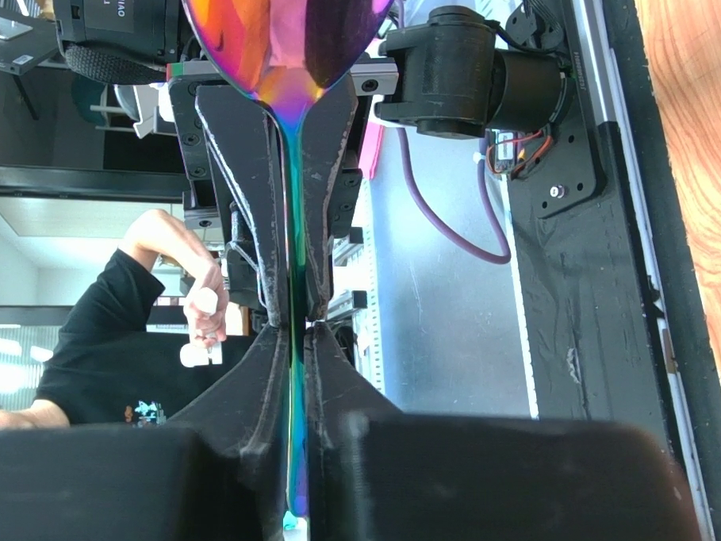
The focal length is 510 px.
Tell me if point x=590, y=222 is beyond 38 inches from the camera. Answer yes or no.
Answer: No
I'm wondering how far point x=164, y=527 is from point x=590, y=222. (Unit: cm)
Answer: 43.1 centimetres
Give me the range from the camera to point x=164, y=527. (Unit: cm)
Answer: 2.9 centimetres
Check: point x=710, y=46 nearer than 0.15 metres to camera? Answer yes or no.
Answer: No
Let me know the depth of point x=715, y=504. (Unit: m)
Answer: 0.329 metres
